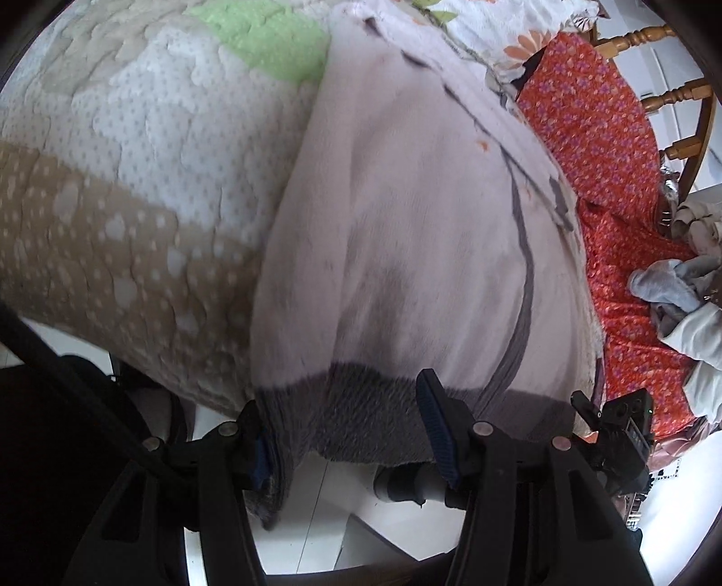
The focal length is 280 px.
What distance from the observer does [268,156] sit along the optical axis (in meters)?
0.09

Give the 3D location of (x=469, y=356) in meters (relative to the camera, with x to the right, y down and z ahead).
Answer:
(0.062, 0.030, 0.142)

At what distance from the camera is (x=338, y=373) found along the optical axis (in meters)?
0.11

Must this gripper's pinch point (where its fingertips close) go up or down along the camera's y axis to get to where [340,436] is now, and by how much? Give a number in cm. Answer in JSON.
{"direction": "down", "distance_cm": 2.6}

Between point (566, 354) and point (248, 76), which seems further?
point (566, 354)

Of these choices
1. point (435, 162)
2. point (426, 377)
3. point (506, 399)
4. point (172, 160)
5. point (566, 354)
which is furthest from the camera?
point (566, 354)

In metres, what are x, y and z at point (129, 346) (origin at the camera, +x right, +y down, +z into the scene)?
(-0.082, 0.016, 0.074)

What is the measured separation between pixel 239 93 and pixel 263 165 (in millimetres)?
36

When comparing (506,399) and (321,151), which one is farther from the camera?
(506,399)

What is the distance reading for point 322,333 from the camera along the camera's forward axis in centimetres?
8.9

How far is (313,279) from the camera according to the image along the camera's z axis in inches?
3.34

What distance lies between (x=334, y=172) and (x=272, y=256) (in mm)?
36

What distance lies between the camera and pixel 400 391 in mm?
124

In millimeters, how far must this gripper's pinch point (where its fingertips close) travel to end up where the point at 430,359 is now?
36

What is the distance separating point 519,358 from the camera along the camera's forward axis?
17.2cm

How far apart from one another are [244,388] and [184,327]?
3.2 cm

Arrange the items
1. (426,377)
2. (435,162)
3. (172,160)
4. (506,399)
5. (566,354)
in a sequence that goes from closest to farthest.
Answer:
(172,160) → (426,377) → (435,162) → (506,399) → (566,354)

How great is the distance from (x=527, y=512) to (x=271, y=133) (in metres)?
0.16

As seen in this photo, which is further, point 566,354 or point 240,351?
point 566,354

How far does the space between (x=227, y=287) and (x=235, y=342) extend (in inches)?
0.77

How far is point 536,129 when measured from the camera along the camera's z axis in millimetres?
531

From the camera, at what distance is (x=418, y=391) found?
108 mm

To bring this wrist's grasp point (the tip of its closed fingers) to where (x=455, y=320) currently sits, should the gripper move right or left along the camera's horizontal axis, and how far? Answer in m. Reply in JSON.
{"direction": "right", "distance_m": 0.050}

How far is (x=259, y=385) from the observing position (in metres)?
0.08

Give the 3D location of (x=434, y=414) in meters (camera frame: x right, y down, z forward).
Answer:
(0.027, 0.040, 0.090)

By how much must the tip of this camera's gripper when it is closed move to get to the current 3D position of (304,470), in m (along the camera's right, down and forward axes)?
(-0.093, 0.264, 0.293)

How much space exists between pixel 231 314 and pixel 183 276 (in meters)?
0.02
